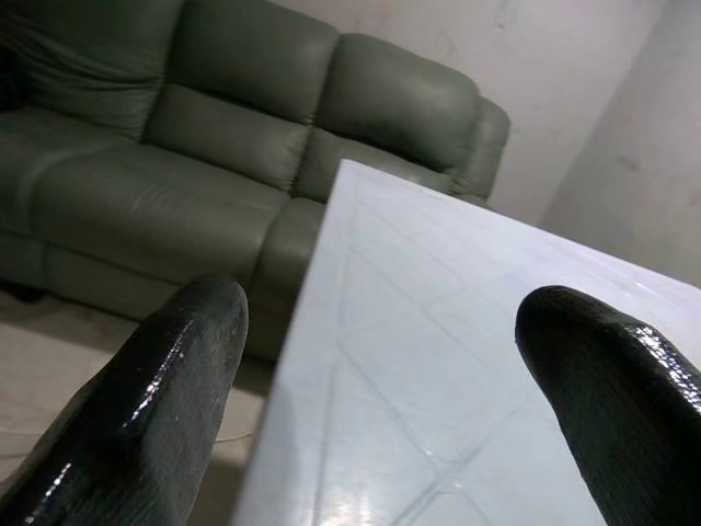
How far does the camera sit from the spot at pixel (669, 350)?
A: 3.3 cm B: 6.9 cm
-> B
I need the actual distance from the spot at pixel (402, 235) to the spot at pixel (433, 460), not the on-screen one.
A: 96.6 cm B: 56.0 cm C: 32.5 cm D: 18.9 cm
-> C
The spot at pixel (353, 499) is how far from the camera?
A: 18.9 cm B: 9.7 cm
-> A
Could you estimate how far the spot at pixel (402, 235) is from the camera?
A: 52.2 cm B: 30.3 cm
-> A
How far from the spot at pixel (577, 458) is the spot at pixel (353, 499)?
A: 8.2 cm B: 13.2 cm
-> B
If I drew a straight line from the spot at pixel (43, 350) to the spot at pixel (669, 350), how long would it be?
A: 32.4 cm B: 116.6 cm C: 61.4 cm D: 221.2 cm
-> B
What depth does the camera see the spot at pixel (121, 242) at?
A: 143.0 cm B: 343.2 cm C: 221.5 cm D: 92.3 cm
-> D
